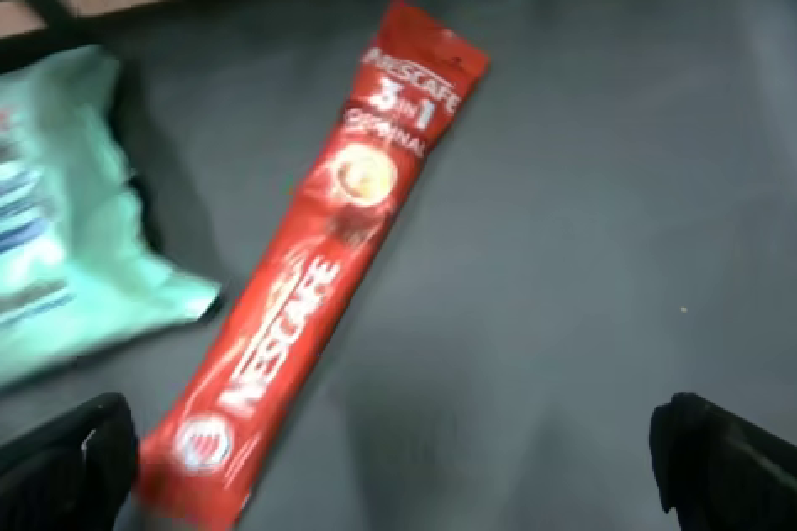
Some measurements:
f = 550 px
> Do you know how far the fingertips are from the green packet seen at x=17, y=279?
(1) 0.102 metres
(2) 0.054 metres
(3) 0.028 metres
(1)
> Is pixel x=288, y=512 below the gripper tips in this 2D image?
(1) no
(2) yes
(2)
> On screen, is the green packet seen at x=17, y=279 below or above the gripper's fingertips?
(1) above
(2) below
(1)
